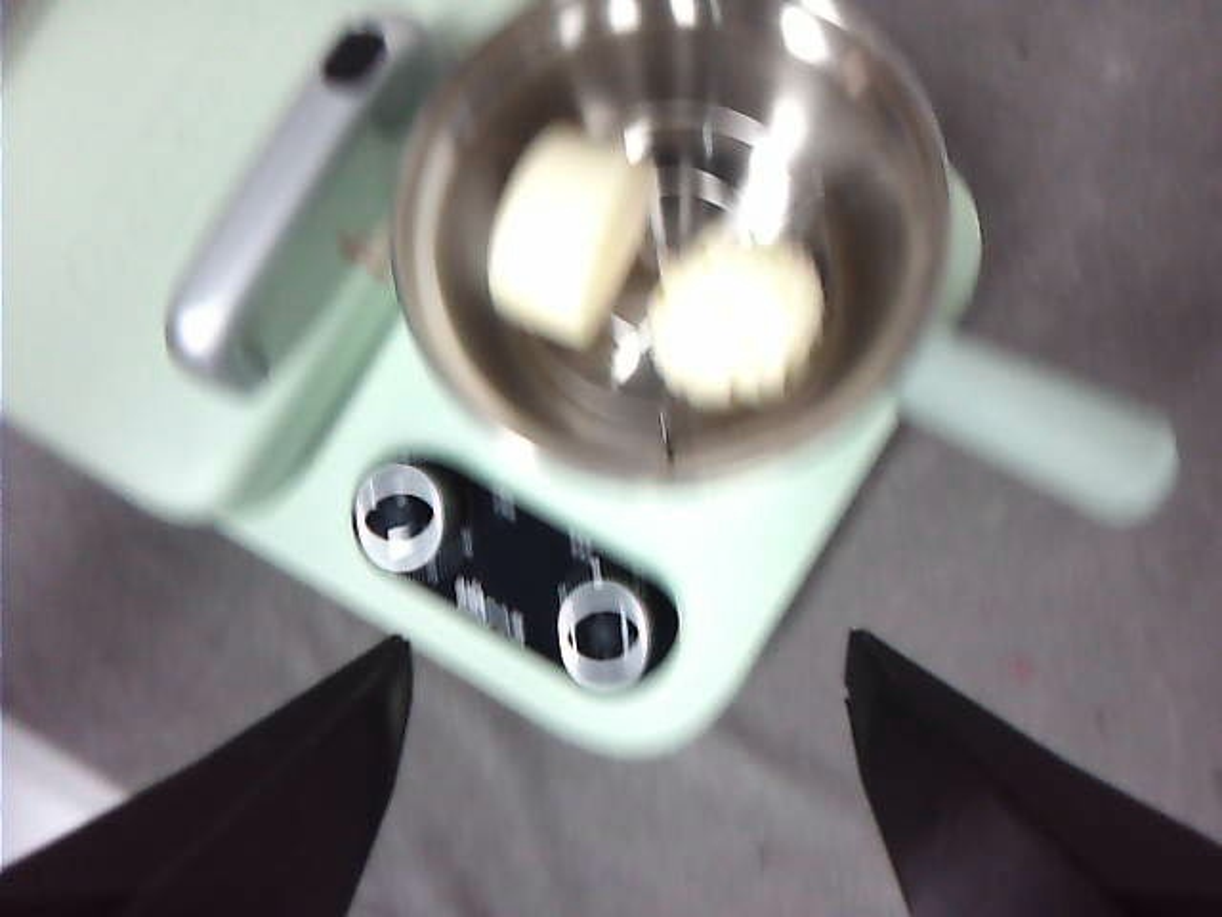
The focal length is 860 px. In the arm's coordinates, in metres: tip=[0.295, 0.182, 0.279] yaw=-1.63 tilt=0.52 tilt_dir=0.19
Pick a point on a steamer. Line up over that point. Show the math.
Steamer: at (673, 409)
Where the gripper would land: (698, 605)
Gap right in the image ≈ -0.005 m
Gap up in the image ≈ 0.061 m
Image right, in the arm's axes = (cos(yaw), sin(yaw)) = (cos(-1.63), sin(-1.63)) = (-0.059, -0.998)
Image up, in the arm's axes = (-sin(yaw), cos(yaw)) = (0.998, -0.059)
Move = gap right × image right + gap up × image up = -0.005 × (-0.059, -0.998) + 0.061 × (0.998, -0.059) = (0.061, 0.001) m
New position = tip + move = (0.295, 0.182) + (0.061, 0.001) = (0.356, 0.183) m
Length of the move = √(0.061² + 0.001²) = 0.061 m
Already lined up (within 0.02 m)? 0.061 ≥ 0.02, so no
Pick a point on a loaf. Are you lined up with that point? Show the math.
Loaf: at (568, 234)
Where the gripper would land: (698, 605)
Gap right in the image ≈ -0.036 m
Gap up in the image ≈ 0.113 m
Image right, in the arm's axes = (cos(yaw), sin(yaw)) = (cos(-1.63), sin(-1.63)) = (-0.059, -0.998)
Image up, in the arm's axes = (-sin(yaw), cos(yaw)) = (0.998, -0.059)
Move = gap right × image right + gap up × image up = -0.036 × (-0.059, -0.998) + 0.113 × (0.998, -0.059) = (0.115, 0.029) m
New position = tip + move = (0.295, 0.182) + (0.115, 0.029) = (0.410, 0.211) m
Length of the move = √(0.115² + 0.029²) = 0.119 m
Lined up (within 0.02 m)? 0.119 ≥ 0.02, so no
